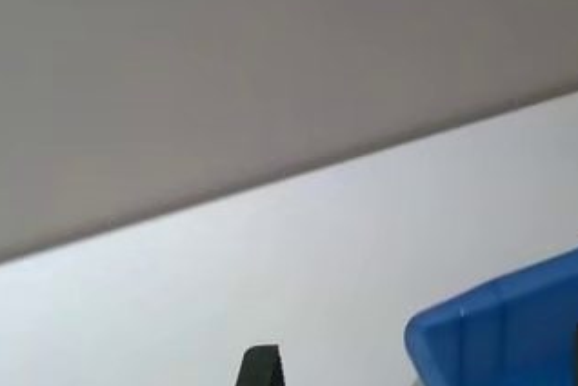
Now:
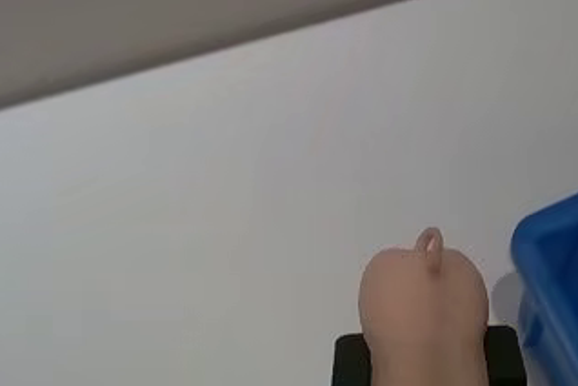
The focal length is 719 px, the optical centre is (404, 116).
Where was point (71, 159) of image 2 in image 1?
[71, 295]
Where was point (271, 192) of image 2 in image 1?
[233, 316]
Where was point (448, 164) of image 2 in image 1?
[379, 288]
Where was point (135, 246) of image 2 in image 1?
[118, 364]
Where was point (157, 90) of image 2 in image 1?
[144, 237]
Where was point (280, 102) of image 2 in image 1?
[244, 244]
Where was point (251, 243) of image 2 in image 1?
[214, 357]
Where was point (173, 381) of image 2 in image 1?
out of view
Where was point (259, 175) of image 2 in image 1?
[223, 303]
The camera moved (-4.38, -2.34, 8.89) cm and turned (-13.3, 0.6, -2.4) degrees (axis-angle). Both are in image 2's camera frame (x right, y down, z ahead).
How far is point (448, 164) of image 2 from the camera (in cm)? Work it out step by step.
Match in image 1: (379, 288)
Lens distortion: small
Corrected for the turn = (379, 288) rotated by (13.3, -0.6, 2.4) degrees = (369, 117)
Disparity in x = 369 - 448 = -79 px
Pixels from centre = 369 - 404 = -35 px
Depth = (focal length * move right - pixels from centre * move ahead) / disparity = (719 * (-4.38) - (-35) * 8.89) / (-79) = (-3149.22 - (-311.15)) / (-79) = -2838.07 / (-79) = 35.9 cm
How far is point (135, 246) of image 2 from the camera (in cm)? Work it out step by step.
Match in image 1: (118, 364)
Lens distortion: small
Corrected for the turn = (118, 364) rotated by (13.3, -0.6, 2.4) degrees = (117, 177)
Disparity in y = 177 - 246 = -69 px
Pixels from centre = 177 - 116 = 61 px
Depth = (focal length * move down - pixels from centre * move ahead) / disparity = (719 * (-2.34) - 61 * 8.89) / (-69) = (-1682.46 - 542.29) / (-69) = -2224.75 / (-69) = 32.2 cm
